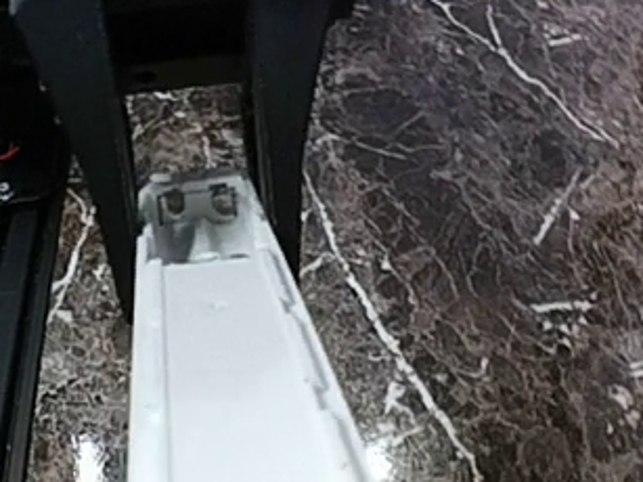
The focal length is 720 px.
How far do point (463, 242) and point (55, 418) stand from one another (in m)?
0.277

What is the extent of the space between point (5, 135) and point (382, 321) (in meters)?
0.338

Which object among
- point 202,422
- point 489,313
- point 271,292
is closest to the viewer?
point 202,422

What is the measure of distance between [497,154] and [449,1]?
24.5cm

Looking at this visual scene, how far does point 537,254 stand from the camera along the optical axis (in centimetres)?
45.7

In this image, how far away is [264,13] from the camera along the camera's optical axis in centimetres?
15.5

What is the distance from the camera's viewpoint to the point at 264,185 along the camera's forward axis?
0.158 m

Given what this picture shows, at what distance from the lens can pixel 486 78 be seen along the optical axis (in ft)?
1.961

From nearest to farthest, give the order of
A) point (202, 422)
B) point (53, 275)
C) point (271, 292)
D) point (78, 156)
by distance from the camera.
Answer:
point (202, 422) < point (271, 292) < point (78, 156) < point (53, 275)

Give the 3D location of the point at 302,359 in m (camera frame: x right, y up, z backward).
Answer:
(-0.002, -0.017, -0.100)

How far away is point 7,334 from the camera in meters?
0.423

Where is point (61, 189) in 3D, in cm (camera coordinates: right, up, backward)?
(-19.7, 3.8, -52.1)

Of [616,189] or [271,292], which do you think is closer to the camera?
[271,292]

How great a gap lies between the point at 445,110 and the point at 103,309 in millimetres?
309

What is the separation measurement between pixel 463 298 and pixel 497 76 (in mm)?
247

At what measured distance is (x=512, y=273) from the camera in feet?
1.468

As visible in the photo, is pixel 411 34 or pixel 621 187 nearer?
pixel 621 187

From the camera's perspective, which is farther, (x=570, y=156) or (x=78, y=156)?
(x=570, y=156)

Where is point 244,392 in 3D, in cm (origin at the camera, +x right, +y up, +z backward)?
(-1.0, -2.0, -9.2)

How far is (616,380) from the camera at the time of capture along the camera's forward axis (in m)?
0.387

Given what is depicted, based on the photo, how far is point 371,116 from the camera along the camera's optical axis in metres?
0.567

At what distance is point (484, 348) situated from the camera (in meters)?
0.409

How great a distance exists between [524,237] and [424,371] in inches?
4.94
